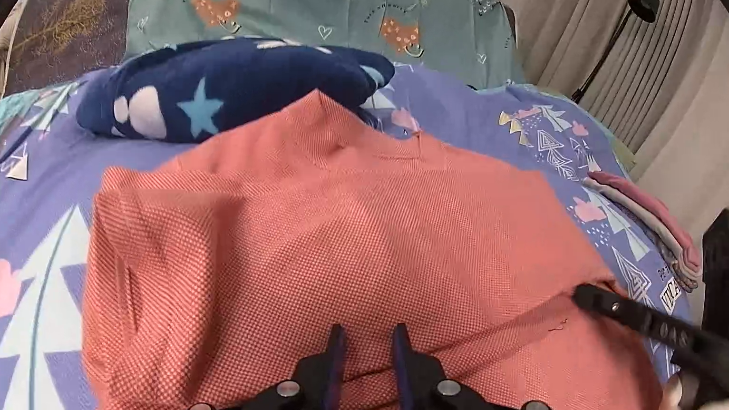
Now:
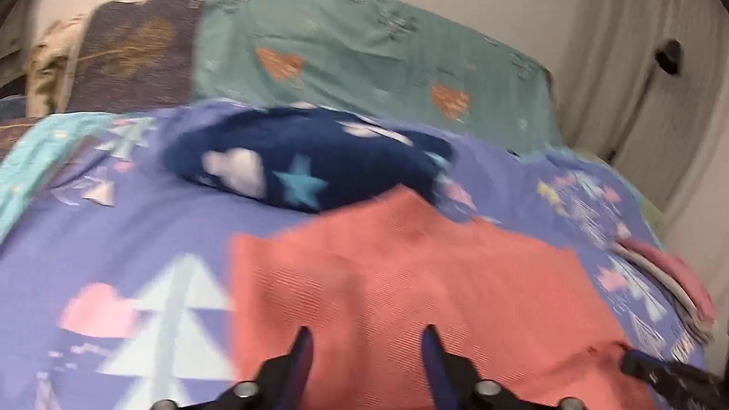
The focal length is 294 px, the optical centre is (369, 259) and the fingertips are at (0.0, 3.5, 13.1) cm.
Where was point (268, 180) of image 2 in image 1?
[167, 112]
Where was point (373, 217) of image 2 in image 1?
[272, 128]
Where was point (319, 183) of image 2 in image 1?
[218, 104]
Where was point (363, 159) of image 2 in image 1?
[272, 69]
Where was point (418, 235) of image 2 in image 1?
[333, 147]
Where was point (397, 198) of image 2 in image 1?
[304, 102]
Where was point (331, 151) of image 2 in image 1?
[238, 68]
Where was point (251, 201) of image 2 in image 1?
[156, 142]
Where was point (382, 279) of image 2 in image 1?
[281, 203]
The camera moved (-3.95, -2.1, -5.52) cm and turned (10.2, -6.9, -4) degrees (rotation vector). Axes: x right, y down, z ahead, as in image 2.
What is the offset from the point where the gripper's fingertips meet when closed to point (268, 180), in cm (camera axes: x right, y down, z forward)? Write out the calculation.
In image 1: (167, 112)
Lens distortion: too large to triangulate
Depth by eye ≈ 29.7 cm
Right of the camera ≈ -10.9 cm
Down from the camera ≈ -8.6 cm
Offset = (right, down, depth) - fingertips = (-10.9, -8.6, 29.7) - (0.0, 3.5, 13.1) = (-10.9, -12.1, 16.6) cm
Between the fingers? no
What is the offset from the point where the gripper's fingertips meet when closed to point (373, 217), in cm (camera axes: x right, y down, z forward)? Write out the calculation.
In image 1: (272, 128)
Lens distortion: too large to triangulate
Depth by eye ≈ 24.8 cm
Right of the camera = (x - centre x) * depth / focal length = (373 - 369) * 24.8 / 294 = 0.3 cm
Down from the camera = (y - centre y) * depth / focal length = (217 - 259) * 24.8 / 294 = -3.5 cm
Offset = (right, down, depth) - fingertips = (0.3, -3.5, 24.8) - (0.0, 3.5, 13.1) = (0.3, -7.0, 11.7) cm
Between the fingers? no
